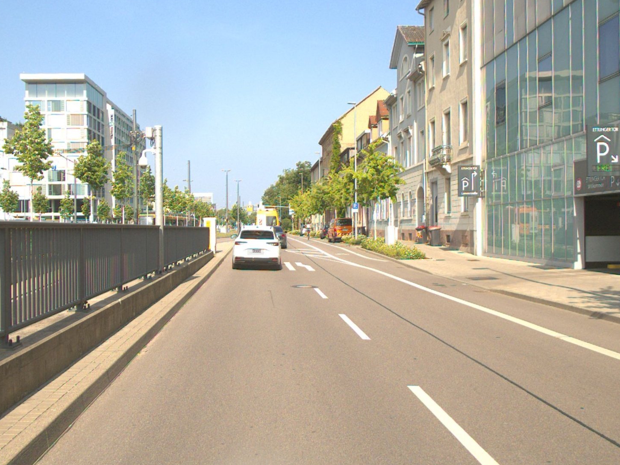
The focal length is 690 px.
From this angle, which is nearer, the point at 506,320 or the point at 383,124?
the point at 506,320

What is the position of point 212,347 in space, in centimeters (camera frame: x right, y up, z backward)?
(-127, -143, -894)

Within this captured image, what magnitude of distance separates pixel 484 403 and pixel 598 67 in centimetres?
2006

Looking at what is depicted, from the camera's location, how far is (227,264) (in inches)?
1132

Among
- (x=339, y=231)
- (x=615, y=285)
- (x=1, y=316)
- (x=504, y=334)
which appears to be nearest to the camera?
(x=1, y=316)

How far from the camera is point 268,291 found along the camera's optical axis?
686 inches

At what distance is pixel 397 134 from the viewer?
2138 inches

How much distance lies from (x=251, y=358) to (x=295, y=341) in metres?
1.40

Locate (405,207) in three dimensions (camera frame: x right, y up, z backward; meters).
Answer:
(7.26, 1.77, -52.86)

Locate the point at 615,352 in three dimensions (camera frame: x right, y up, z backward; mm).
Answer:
(4097, -1537, -9505)

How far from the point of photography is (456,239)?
130ft

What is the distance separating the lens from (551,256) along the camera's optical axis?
27304 mm

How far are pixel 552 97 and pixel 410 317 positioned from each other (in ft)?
56.8

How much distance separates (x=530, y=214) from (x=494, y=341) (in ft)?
66.9

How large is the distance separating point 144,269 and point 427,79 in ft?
119

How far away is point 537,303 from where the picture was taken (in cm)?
1610

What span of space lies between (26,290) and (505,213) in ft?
94.0

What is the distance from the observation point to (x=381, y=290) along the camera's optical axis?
1853cm

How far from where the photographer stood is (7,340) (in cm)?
548

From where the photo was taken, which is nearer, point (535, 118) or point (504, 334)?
point (504, 334)

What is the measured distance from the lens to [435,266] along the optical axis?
2857cm

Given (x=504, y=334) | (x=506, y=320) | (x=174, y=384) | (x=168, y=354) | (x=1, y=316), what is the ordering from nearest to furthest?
(x=1, y=316)
(x=174, y=384)
(x=168, y=354)
(x=504, y=334)
(x=506, y=320)

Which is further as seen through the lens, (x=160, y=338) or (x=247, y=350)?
(x=160, y=338)
